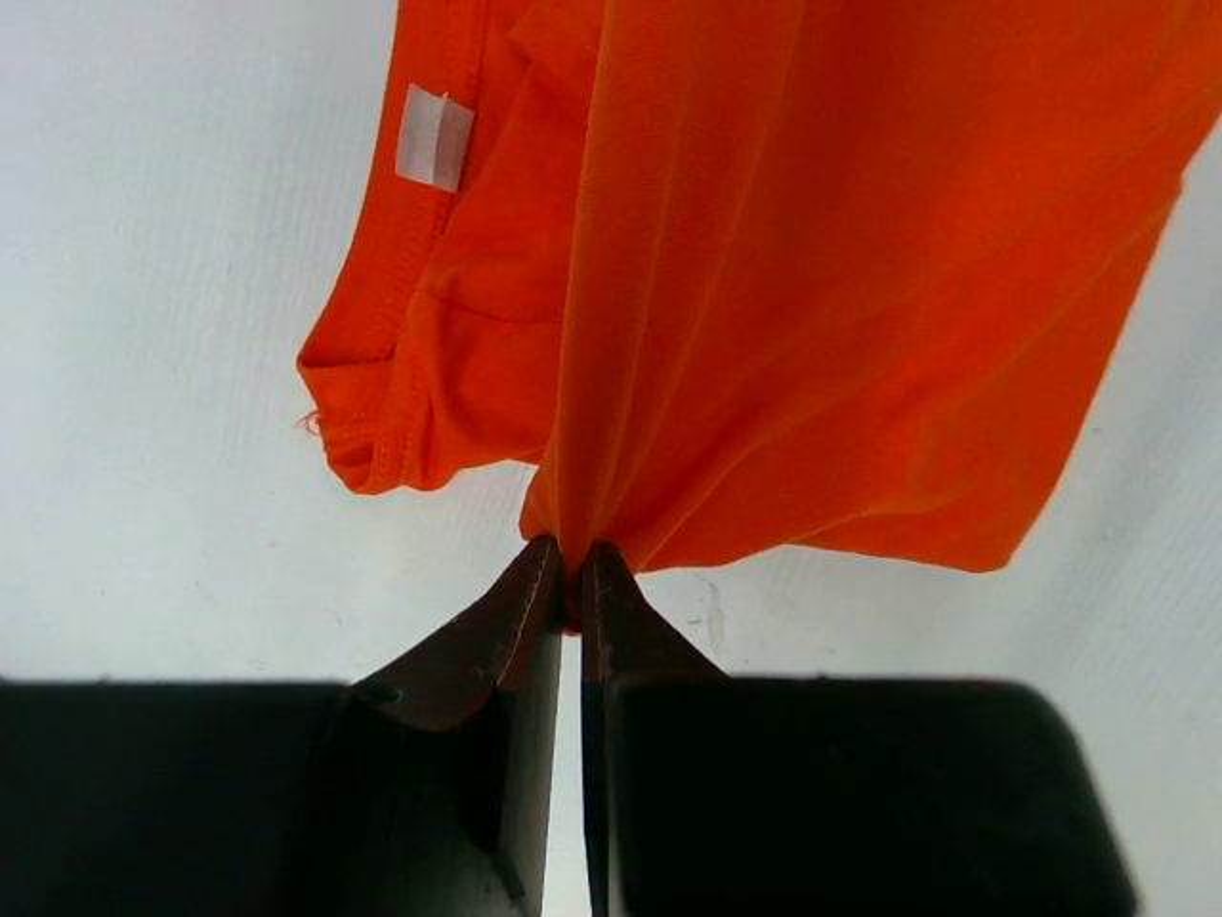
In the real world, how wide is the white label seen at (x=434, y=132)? 0.020 m
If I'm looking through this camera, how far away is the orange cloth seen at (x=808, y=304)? 0.208 m
